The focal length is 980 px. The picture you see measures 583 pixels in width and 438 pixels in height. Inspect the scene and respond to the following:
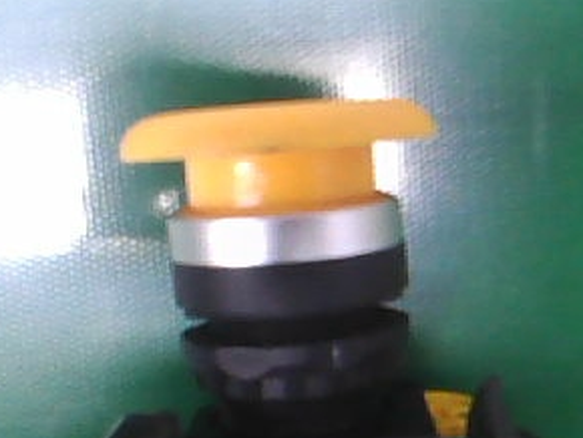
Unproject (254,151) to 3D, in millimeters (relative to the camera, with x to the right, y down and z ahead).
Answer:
(-4, -8, 112)

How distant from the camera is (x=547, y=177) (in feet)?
0.47

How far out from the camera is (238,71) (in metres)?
0.14

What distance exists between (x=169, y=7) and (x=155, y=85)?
11 mm

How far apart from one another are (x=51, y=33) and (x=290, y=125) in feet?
0.14

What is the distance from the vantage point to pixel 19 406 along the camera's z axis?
145mm

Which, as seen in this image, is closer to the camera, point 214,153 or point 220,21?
point 214,153

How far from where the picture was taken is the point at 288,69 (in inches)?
5.42

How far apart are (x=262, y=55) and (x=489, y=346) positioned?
54 millimetres

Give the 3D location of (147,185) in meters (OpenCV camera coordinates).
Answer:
(-0.020, -0.005, 0.140)

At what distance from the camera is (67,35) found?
13.6cm

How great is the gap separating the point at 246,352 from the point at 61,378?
43 mm

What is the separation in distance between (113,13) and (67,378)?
0.172 ft

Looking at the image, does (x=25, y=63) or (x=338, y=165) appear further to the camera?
(x=25, y=63)

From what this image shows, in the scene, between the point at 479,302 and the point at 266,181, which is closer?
the point at 266,181

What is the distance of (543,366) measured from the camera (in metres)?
0.15

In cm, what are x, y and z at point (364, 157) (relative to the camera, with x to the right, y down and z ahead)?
(0.9, -0.7, 11.9)

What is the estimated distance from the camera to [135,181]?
0.14 m

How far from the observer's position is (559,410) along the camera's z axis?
146mm

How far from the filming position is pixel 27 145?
0.14 metres
